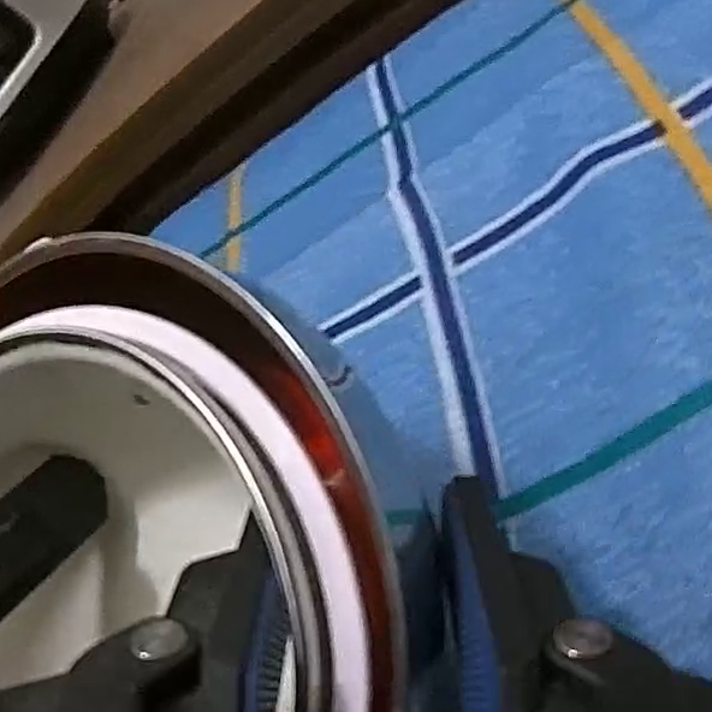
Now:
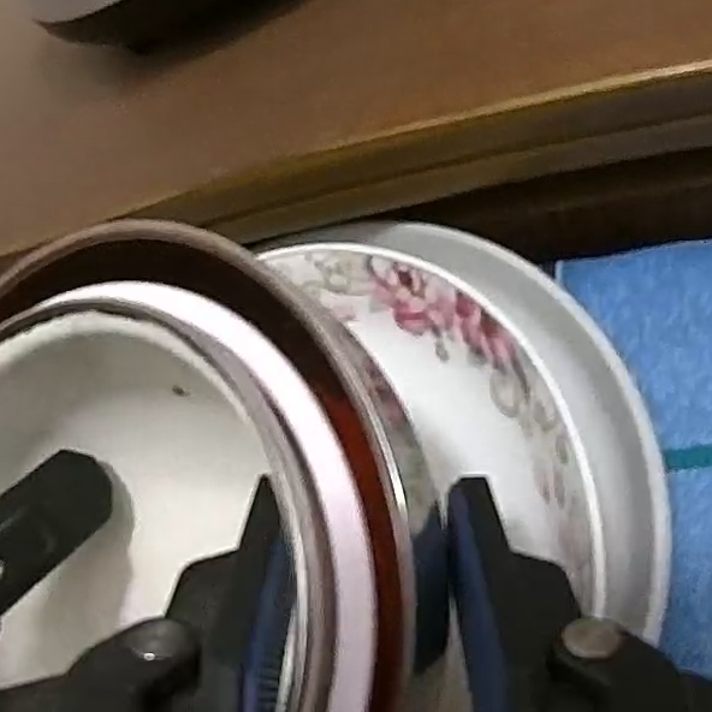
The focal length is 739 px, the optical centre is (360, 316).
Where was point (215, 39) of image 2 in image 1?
[12, 189]
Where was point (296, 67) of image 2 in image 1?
[32, 186]
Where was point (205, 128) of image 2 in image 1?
out of view
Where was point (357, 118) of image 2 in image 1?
[42, 196]
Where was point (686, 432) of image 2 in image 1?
hidden
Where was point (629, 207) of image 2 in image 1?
[178, 189]
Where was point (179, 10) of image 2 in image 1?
out of view
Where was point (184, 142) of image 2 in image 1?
out of view
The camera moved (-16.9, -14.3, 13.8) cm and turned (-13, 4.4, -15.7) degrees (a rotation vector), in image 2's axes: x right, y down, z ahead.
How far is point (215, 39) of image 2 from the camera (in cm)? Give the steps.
Same point in image 1: (12, 189)
Lens distortion: too large to triangulate
Depth by eye: about 26.3 cm
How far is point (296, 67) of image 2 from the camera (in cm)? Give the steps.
Same point in image 1: (32, 186)
Lens distortion: too large to triangulate
Depth by eye: about 22.8 cm
